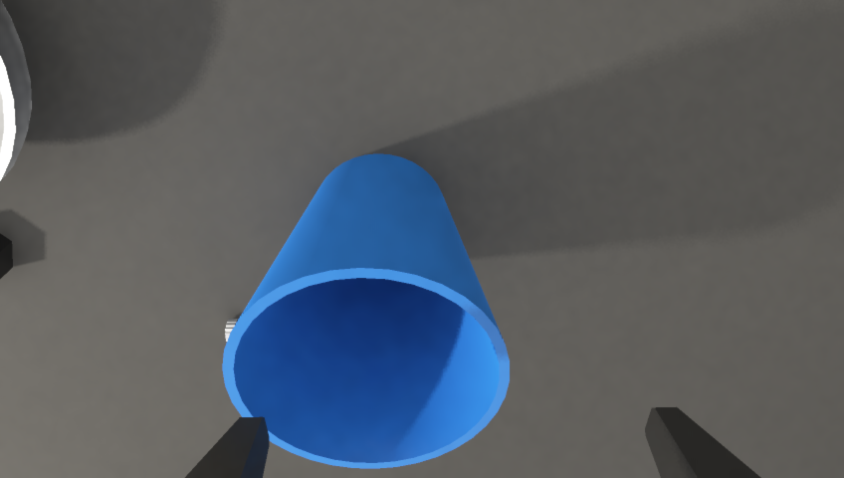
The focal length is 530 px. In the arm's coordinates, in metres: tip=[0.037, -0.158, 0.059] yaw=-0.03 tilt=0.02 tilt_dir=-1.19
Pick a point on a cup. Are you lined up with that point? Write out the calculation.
Cup: at (369, 336)
Going straight down, the gripper lands at: (436, 210)
Gap right in the image ≈ -0.028 m
Gap up in the image ≈ -0.034 m
Image right, in the arm's axes = (cos(yaw), sin(yaw)) = (cos(-0.03), sin(-0.03)) = (1.000, -0.030)
Image up, in the arm's axes = (-sin(yaw), cos(yaw)) = (0.030, 1.000)
Move = gap right × image right + gap up × image up = -0.028 × (1.000, -0.030) + (-0.034) × (0.030, 1.000) = (-0.029, -0.033) m
Target = tip + move = (0.037, -0.158) + (-0.029, -0.033) = (0.008, -0.191) m
Length of the move = √((-0.029)² + (-0.033)²) = 0.044 m
Lined up (within 0.02 m)? 0.044 ≥ 0.02, so no
